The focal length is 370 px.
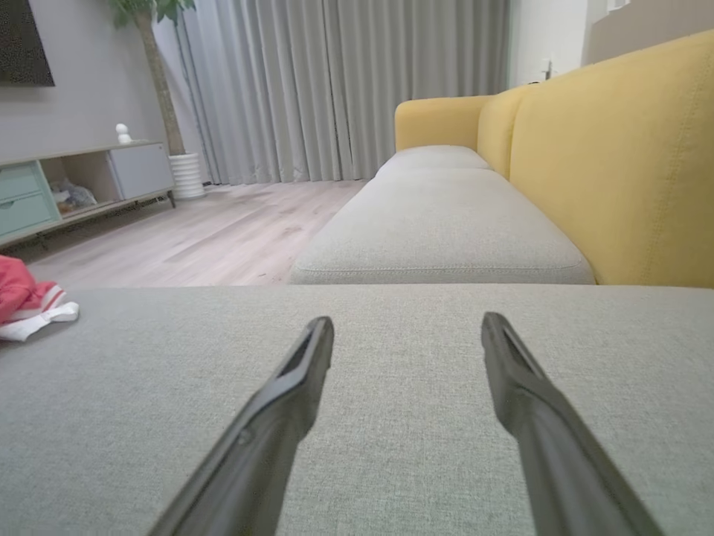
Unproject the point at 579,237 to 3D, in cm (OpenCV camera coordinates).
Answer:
(45.2, -6.5, 70.2)

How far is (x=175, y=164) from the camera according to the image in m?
3.254

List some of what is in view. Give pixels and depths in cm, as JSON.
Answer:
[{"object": "low cabinet", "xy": [15, 194], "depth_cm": 198.9}]

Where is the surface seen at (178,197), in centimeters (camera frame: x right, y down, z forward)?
(-150.5, -58.8, 337.1)

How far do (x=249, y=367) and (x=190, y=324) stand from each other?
0.125 meters

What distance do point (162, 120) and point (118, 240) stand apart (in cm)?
160.6

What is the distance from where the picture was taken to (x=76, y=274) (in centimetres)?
182.8

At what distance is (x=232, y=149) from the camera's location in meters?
3.995

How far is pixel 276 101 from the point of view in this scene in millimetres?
3761

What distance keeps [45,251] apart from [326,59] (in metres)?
2.659

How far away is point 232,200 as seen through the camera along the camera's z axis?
3.225 m

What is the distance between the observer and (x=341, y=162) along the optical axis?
3.845 meters

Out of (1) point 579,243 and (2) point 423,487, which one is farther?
(1) point 579,243

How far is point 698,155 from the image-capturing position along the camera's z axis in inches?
17.16

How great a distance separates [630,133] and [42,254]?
8.898 feet

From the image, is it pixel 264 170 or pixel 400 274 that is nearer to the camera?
pixel 400 274

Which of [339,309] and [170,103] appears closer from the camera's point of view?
[339,309]

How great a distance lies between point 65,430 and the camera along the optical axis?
0.904 ft
